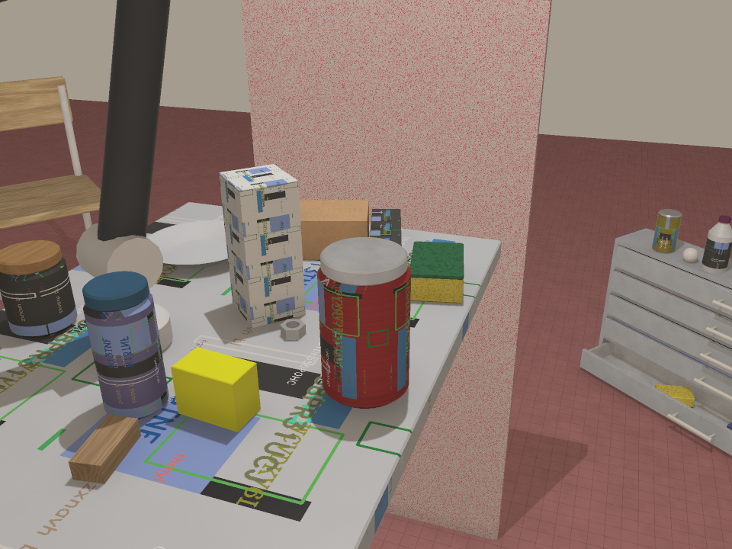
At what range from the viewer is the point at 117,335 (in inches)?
24.23

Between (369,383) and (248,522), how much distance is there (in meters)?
0.174

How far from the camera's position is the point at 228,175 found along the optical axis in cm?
79.1

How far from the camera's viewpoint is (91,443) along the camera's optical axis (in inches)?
23.72

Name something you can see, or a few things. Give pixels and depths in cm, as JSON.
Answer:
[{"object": "box", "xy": [264, 243], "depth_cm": 78.3}, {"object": "block", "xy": [216, 388], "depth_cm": 63.2}]

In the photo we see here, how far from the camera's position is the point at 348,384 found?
2.164ft

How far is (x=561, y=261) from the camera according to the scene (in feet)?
10.171

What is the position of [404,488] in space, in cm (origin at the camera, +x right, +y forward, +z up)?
(9.5, 169.3, -52.6)

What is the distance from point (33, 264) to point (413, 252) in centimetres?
46.0

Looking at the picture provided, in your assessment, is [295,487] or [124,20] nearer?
[295,487]

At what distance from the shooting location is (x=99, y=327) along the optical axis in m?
0.613

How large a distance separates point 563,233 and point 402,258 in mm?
2925

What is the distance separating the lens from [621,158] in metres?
4.563

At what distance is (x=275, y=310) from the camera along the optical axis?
82.5 centimetres

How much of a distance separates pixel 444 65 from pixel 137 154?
704 millimetres

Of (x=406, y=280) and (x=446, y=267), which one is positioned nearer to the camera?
(x=406, y=280)

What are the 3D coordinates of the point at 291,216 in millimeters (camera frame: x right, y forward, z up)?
(-85, 786, 67)

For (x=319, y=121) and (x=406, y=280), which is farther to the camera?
(x=319, y=121)
